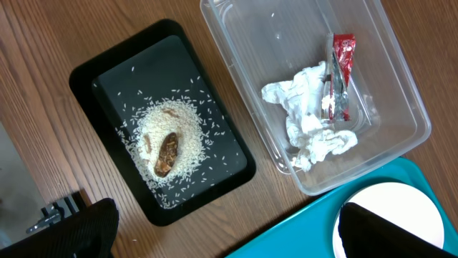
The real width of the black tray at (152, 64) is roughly 192mm.
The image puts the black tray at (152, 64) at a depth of 369mm.
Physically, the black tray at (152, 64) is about 282mm in length.
